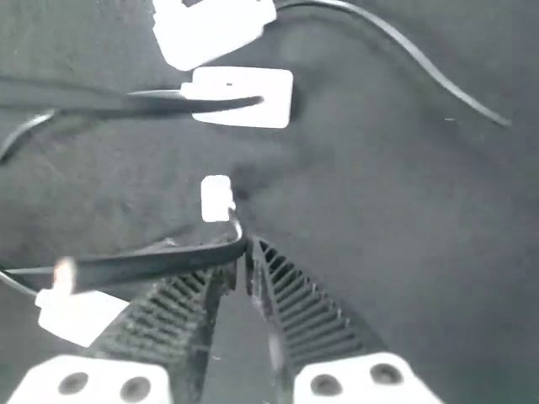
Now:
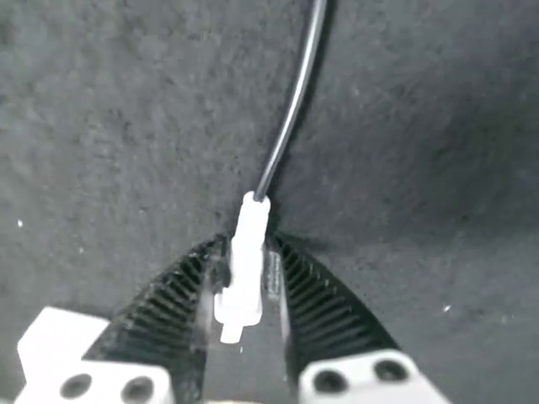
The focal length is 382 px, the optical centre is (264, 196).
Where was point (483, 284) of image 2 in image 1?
[393, 332]
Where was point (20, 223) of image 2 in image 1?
hidden
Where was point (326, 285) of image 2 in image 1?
on the gripper
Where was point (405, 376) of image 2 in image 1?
on the gripper
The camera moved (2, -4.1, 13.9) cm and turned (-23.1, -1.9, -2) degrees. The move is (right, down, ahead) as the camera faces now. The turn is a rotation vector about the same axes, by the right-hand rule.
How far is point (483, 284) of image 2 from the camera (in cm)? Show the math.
Same point in image 1: (393, 332)
Lens distortion: small
Corrected for the turn = (393, 332) rotated by (23.1, 1.9, 2) degrees = (397, 178)
Shift in y = 178 - 284 = -106 px
Pixels from centre = 178 - 196 = -18 px
Depth = (focal length * move down - pixels from centre * move ahead) / shift = (382 * (-4.1) - (-18) * 13.9) / (-106) = (-1566.2 - (-250.2)) / (-106) = -1316 / (-106) = 12.4 cm
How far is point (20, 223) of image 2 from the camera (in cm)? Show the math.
Same point in image 1: hidden, so can't triangulate
Depth ~ 12.4 cm
